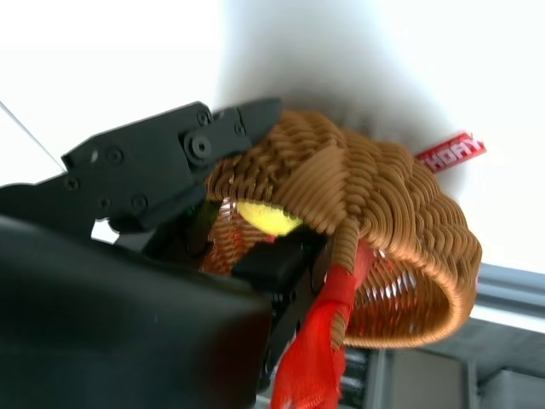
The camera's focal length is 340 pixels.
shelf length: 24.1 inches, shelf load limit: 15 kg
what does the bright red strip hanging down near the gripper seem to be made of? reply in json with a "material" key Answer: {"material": "fabric ribbon"}
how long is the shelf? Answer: the shelf is 24.1 inches long.
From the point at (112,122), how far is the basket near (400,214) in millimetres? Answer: 232mm
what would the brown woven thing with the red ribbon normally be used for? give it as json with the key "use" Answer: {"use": "holding or carrying things"}
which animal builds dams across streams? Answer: a beaver
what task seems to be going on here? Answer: the gripper seems to be grabbing or handling a small wicker basket.
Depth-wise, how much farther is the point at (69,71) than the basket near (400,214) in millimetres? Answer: 91mm
